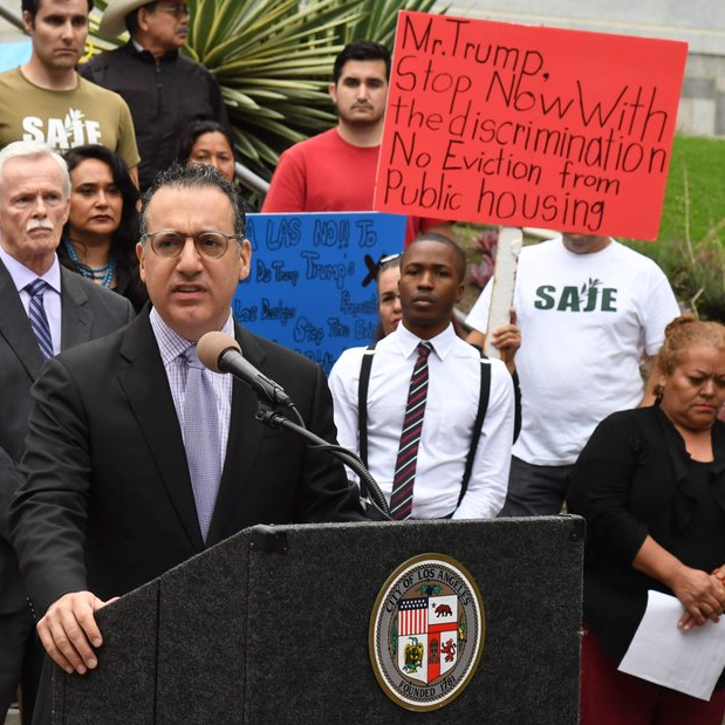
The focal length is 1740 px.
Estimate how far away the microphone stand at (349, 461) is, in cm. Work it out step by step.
Edges: (260, 403), (389, 516)
True span across the line of sight ≈ 31.4 cm
Span in pixels = √((389 − 260)² + (516 − 403)²) = 171 px
Depth = focal length × true span ÷ span in pixels = 1740 × 31.4 ÷ 171 = 319.5 cm
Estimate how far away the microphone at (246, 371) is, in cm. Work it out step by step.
Edges: (215, 332), (295, 411)
True span across the line of sight ≈ 20.8 cm
Span in pixels = √((295 − 215)² + (411 − 332)²) = 112 px
Depth = focal length × true span ÷ span in pixels = 1740 × 20.8 ÷ 112 = 323.1 cm
